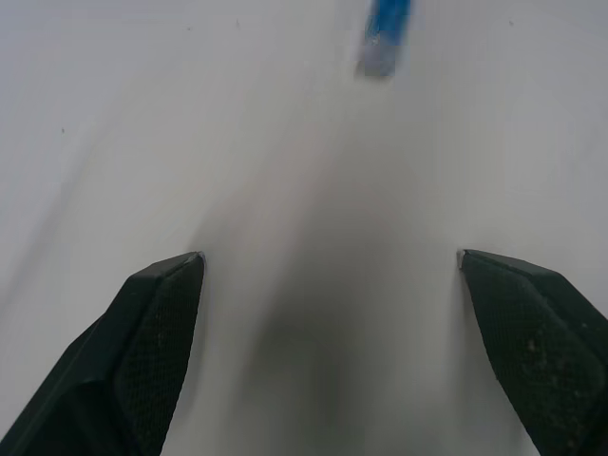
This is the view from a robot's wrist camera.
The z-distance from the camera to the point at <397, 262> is 0.101 metres.
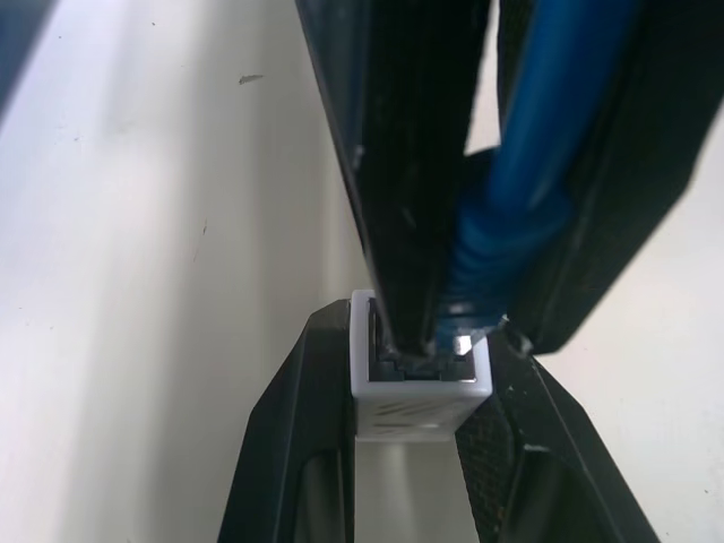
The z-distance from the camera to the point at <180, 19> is 0.152 metres.
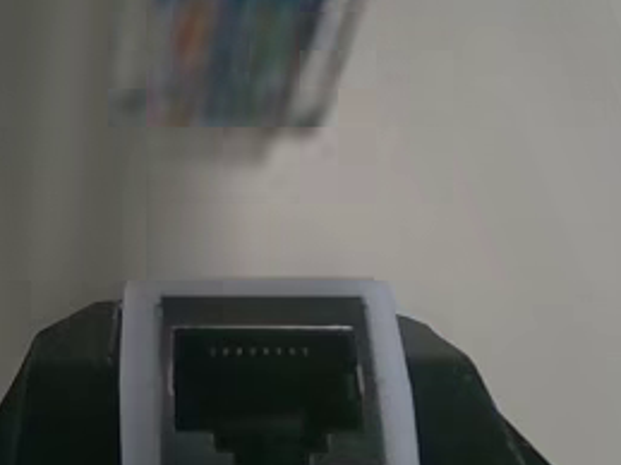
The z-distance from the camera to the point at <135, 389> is 0.071 metres.
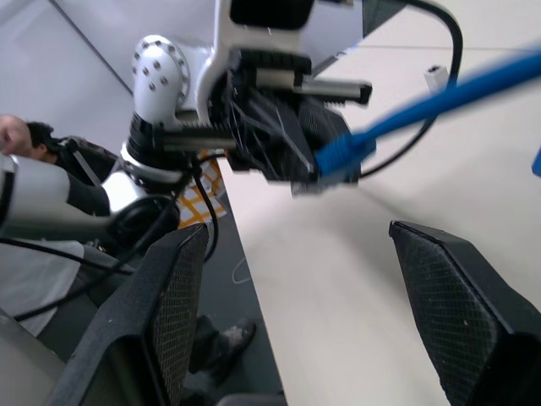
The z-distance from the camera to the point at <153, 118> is 0.273 metres.
